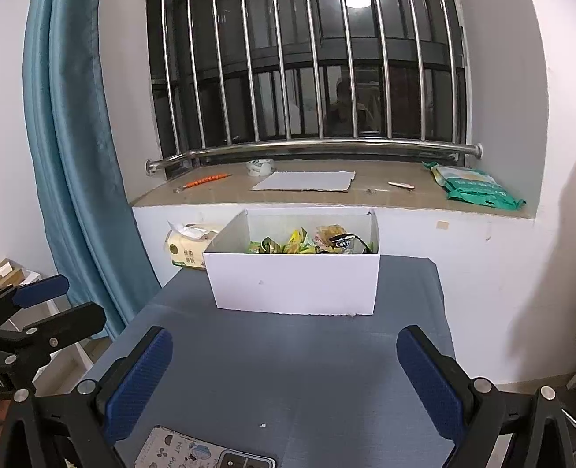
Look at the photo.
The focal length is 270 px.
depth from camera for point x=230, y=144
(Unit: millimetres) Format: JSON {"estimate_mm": 1052}
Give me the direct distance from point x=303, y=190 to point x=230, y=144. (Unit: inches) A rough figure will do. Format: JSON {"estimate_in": 20}
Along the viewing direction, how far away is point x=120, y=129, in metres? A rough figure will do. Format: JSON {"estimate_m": 0.74}
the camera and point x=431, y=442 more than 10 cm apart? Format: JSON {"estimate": true}
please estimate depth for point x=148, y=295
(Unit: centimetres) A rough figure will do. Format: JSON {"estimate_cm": 82}
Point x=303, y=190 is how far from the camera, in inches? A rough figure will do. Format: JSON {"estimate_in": 27}
